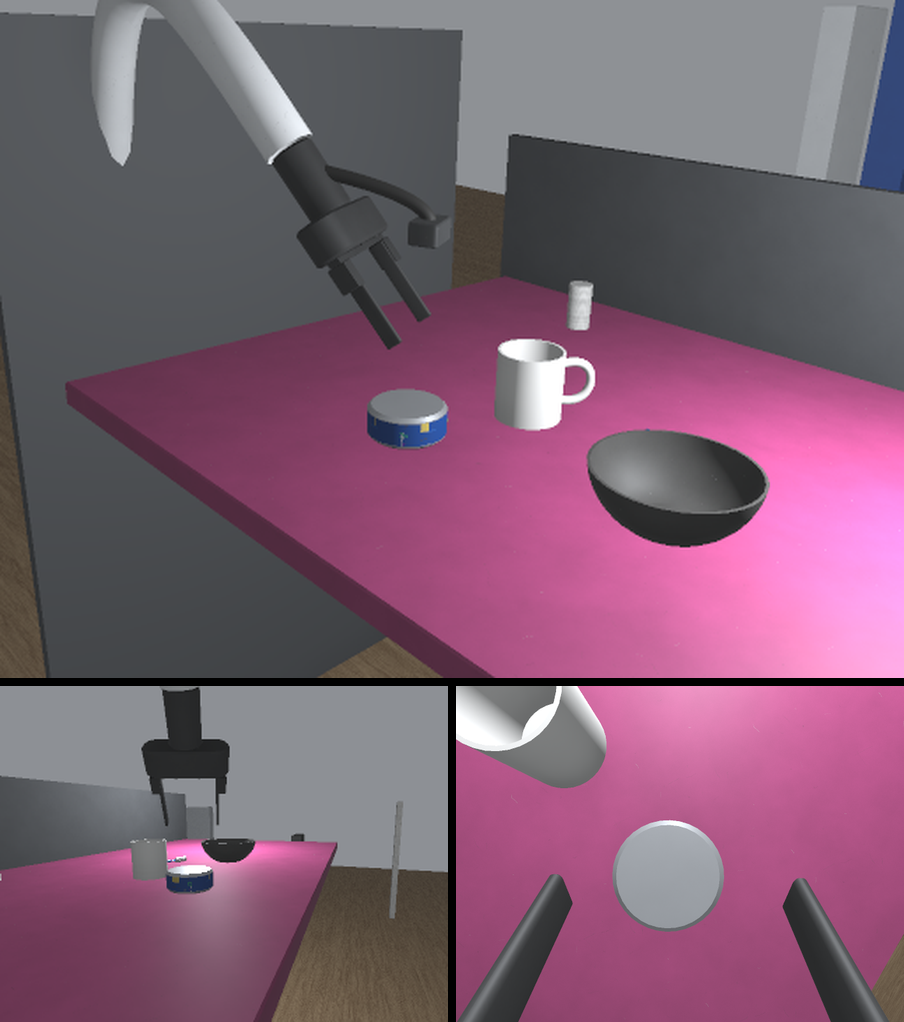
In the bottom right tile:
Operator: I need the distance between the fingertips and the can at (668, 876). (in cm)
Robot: 8.4
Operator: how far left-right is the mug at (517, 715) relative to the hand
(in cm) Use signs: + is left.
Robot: 13.2
